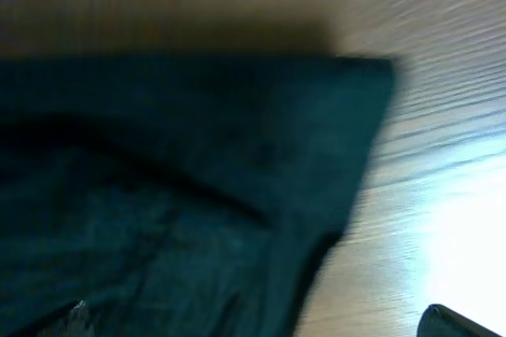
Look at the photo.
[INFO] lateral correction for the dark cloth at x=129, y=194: left
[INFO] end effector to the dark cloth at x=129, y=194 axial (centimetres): 10.0
